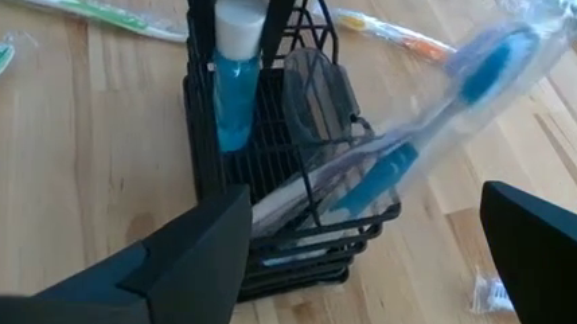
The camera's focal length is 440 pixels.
[request] Tell me the distance from the camera to the blue bottle near <241, 10>. [inches] No need to be exact.
[reply] Somewhere near 7 inches.
[request] wrist camera: gripper needs up or down to point at the blue bottle near <241, 10>?
[reply] Up, in the camera frame.
[request] Give the horizontal offset in the image from the fingertips to the blue bottle near <241, 10>. [inches] No need to be exact.
[reply] Looks like 2 inches left.
